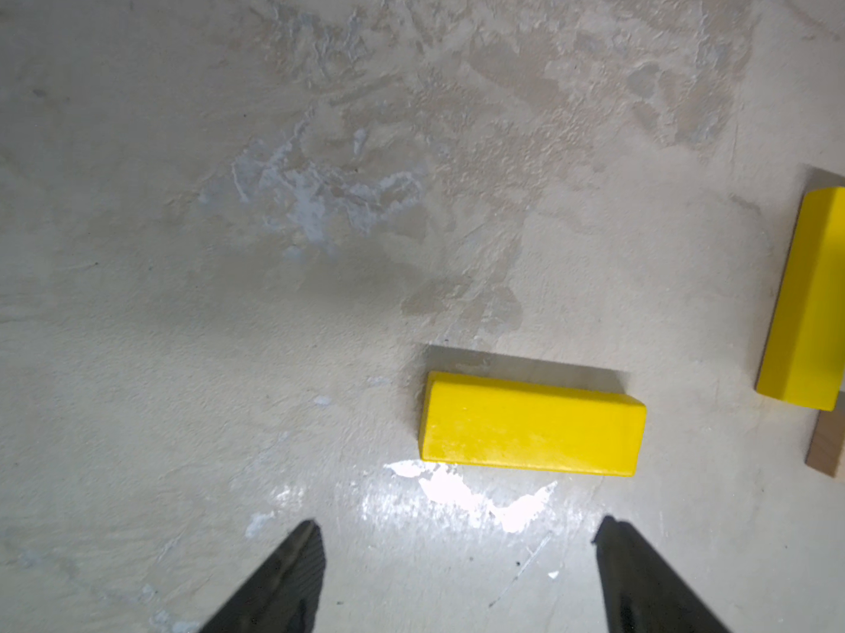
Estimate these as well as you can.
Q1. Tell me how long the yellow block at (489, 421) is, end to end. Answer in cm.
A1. 9.1 centimeters

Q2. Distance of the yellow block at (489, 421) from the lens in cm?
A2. 15.3 centimeters

